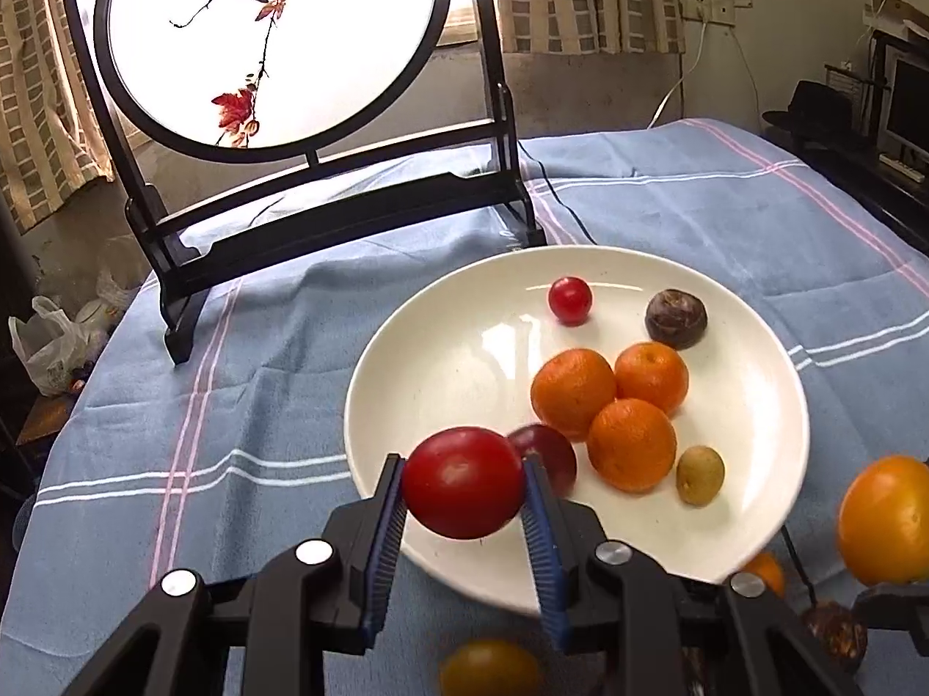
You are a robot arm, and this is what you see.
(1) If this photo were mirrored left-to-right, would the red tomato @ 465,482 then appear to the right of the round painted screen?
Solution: no
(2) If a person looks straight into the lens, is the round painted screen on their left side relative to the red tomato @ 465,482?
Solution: no
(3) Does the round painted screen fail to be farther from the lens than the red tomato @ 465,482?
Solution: no
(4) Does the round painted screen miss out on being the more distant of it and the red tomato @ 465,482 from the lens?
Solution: no
